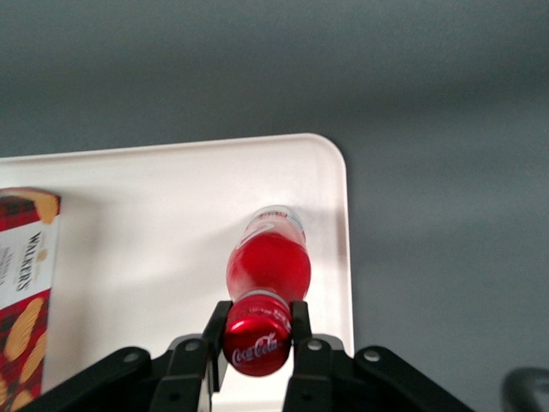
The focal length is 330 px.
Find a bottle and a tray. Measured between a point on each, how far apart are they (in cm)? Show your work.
Bottle: pixel (269, 263), depth ~ 17.6 cm
Tray: pixel (155, 216), depth ~ 30.6 cm
Offset across the image ~ 11.1 cm
Depth offset = 30.6 - 17.6 = 13.0 cm
Total distance = sqrt(offset across the image**2 + depth offset**2) = sqrt(11.1**2 + 13.0**2) = 17.1 cm
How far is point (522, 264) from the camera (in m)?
0.307
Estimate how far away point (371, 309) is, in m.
0.312
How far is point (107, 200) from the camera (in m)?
0.305
